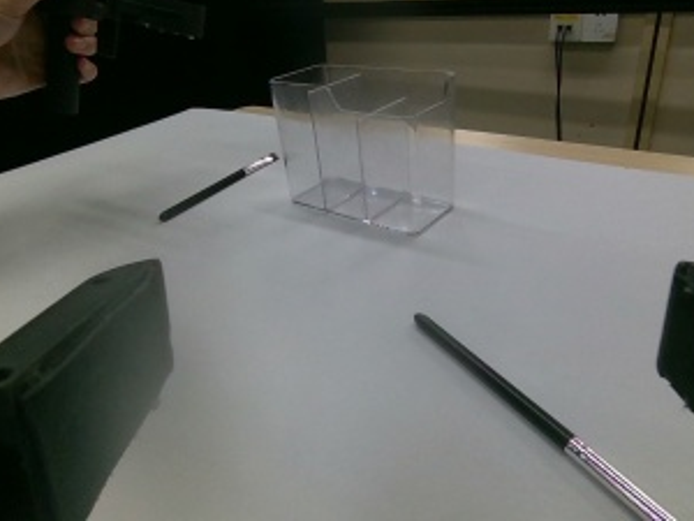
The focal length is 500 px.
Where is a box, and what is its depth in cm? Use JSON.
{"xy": [362, 116], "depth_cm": 33.0}
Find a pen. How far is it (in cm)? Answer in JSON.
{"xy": [535, 415], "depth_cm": 20.5}
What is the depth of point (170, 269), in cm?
34.5
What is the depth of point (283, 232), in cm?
37.8
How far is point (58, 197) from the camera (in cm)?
48.1
